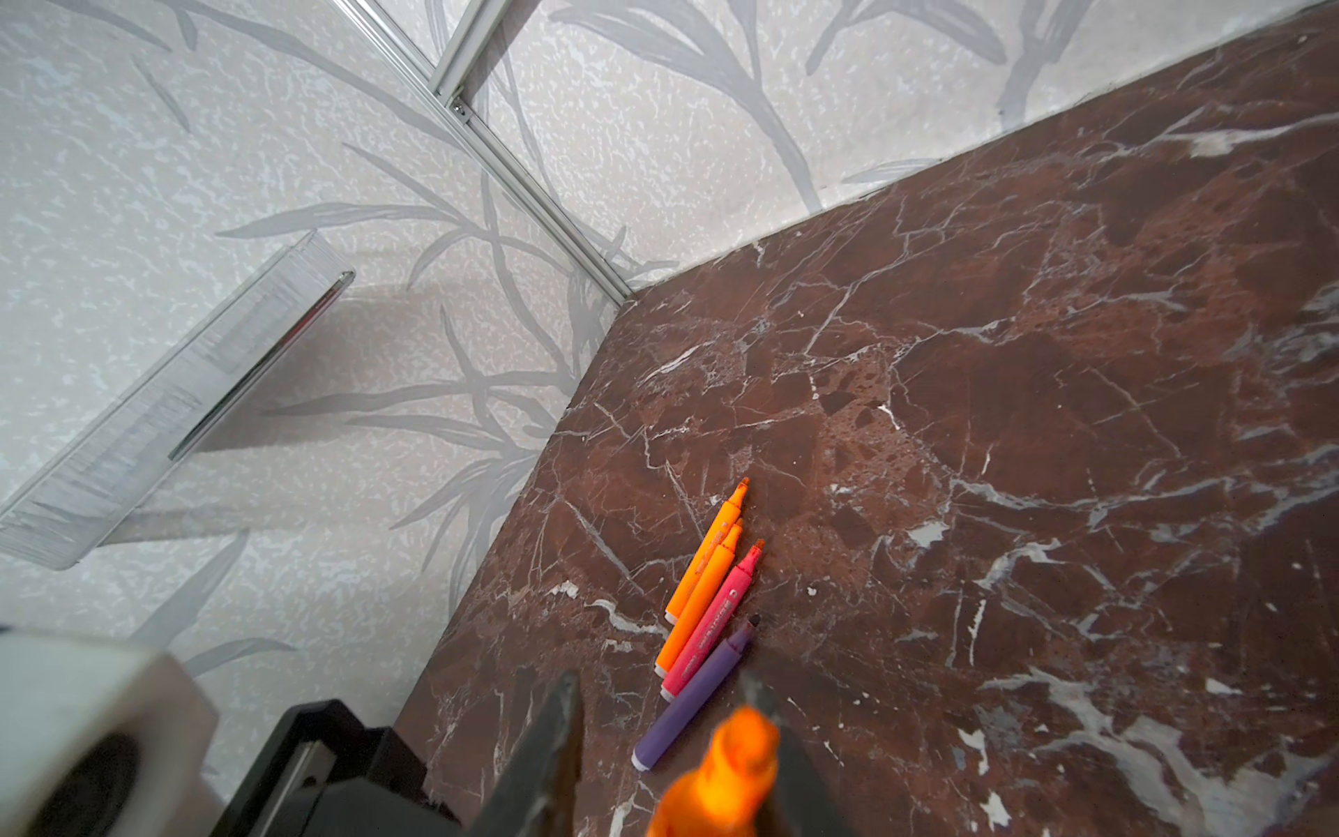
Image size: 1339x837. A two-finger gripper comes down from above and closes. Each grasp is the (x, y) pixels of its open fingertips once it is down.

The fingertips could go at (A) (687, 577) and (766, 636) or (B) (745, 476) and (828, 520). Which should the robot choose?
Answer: A

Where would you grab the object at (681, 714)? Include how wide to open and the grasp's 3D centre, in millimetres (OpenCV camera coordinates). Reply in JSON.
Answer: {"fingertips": [[663, 636], [720, 722]], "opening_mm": 79, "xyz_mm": [26, 167, 333]}

